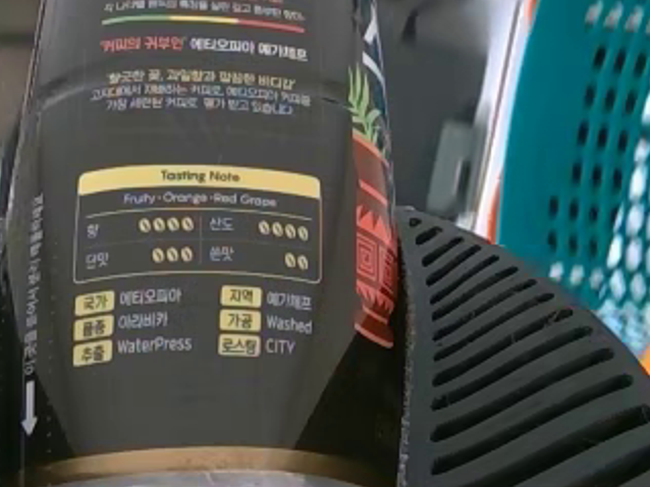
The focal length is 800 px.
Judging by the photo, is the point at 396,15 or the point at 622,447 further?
the point at 396,15

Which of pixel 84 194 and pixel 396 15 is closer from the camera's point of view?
pixel 84 194

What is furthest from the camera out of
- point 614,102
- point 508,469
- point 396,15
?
point 396,15

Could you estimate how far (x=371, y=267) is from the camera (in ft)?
0.337

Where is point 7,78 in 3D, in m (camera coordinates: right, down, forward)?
(-0.524, -0.272, 1.280)

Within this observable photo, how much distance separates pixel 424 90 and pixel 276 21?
1062mm

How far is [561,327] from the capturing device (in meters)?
0.096

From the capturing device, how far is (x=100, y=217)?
0.095m

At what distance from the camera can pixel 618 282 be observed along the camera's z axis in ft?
2.264

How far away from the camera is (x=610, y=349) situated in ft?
0.302

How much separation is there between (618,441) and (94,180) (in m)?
0.065

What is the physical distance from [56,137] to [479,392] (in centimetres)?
6.1

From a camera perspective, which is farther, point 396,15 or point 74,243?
point 396,15

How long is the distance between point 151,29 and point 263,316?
0.135 feet

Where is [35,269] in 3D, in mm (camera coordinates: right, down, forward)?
(-36, 3, 97)

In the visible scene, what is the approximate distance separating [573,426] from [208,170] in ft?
0.164

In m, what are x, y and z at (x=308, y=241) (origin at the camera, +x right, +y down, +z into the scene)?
(-0.002, 0.000, 0.098)

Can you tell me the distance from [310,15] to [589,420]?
0.208 feet

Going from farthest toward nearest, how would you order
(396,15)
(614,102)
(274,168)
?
(396,15) → (614,102) → (274,168)

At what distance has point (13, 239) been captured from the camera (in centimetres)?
10.2

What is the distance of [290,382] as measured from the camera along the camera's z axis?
0.092 metres

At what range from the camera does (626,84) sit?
695 millimetres

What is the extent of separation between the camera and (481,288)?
0.338 feet
